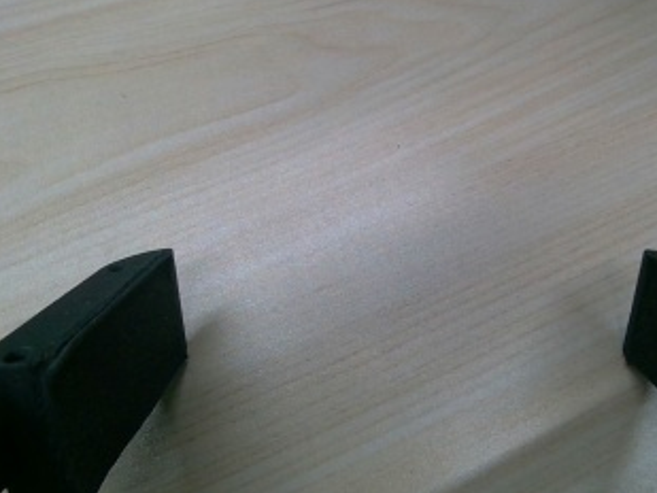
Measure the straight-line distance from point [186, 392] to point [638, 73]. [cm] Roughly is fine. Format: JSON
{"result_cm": 18}
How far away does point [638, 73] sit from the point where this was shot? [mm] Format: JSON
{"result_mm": 157}
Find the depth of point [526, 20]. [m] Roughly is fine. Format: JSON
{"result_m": 0.17}
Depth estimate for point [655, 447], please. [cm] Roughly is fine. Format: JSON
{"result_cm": 10}
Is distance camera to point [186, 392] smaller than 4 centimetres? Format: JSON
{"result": false}
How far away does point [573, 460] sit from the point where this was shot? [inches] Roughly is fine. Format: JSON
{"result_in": 4}
